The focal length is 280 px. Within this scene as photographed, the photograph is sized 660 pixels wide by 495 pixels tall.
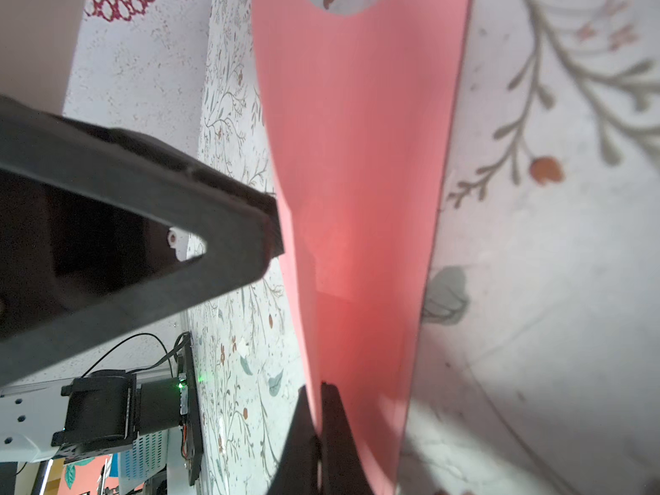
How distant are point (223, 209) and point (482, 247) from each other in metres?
0.061

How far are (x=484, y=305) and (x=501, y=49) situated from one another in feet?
0.179

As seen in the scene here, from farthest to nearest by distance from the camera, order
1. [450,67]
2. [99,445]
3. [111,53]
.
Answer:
[111,53] → [99,445] → [450,67]

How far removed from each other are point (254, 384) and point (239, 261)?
15.8cm

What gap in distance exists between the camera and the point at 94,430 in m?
0.317

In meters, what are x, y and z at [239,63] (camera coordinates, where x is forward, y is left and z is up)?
(0.266, 0.087, 0.166)

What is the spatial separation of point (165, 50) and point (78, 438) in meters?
0.547

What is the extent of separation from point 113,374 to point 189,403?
4.03 inches

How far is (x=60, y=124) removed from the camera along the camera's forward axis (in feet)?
0.192

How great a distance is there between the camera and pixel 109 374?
0.361 metres

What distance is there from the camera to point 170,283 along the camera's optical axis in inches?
2.59

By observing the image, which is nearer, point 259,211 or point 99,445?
point 259,211

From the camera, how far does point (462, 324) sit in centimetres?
7.1

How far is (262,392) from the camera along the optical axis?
0.599 ft

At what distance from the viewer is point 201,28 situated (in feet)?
1.605

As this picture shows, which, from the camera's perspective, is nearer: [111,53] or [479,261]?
[479,261]

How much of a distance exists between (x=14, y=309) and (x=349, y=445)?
84 millimetres

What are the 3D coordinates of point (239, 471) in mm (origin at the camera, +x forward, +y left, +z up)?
(219, 70, -160)

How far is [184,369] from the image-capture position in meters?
0.438

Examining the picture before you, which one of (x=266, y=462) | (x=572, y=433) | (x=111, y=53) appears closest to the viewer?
(x=572, y=433)

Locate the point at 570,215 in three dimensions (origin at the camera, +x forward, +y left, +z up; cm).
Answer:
(5.3, -4.4, 0.6)

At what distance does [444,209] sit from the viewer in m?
0.076
